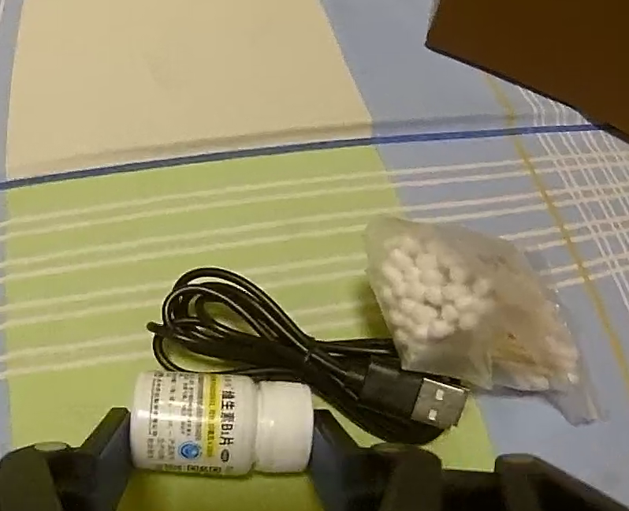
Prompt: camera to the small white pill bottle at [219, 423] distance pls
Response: 139 millimetres.

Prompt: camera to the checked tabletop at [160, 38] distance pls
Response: 244 millimetres.

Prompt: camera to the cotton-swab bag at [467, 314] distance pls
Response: 152 millimetres.

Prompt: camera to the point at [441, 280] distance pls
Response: 156 millimetres.

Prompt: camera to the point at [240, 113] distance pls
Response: 230 millimetres.

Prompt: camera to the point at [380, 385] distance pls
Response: 160 millimetres.

